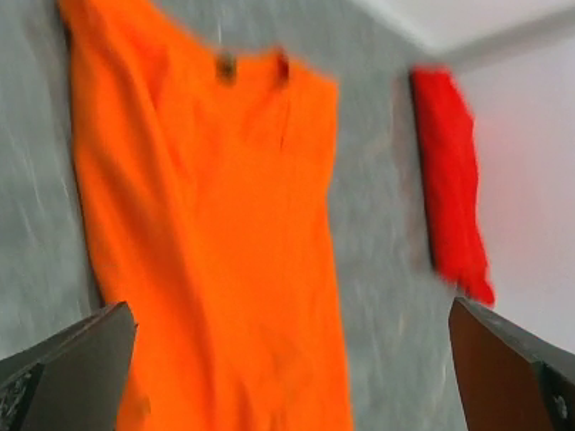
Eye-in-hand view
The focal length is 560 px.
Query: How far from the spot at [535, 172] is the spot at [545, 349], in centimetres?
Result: 71.8 cm
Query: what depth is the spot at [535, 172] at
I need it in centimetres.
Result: 75.5 cm
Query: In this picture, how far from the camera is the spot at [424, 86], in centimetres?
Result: 65.7 cm
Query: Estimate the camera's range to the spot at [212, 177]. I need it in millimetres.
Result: 318 mm
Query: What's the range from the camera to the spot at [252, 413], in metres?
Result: 0.308 m
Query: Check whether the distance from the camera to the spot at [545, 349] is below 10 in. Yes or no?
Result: yes
